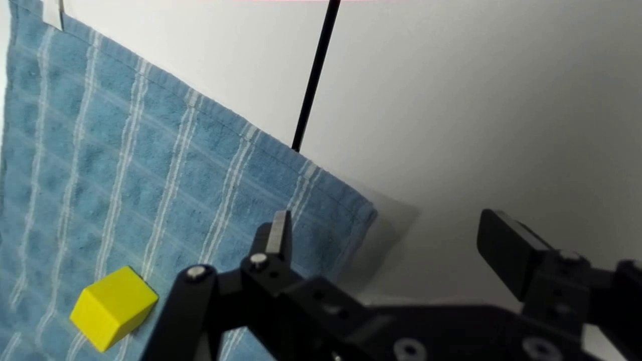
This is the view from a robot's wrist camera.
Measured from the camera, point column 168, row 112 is 11.7in away.
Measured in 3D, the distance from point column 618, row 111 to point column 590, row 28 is 1.9in.
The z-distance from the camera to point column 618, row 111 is 7.3in.
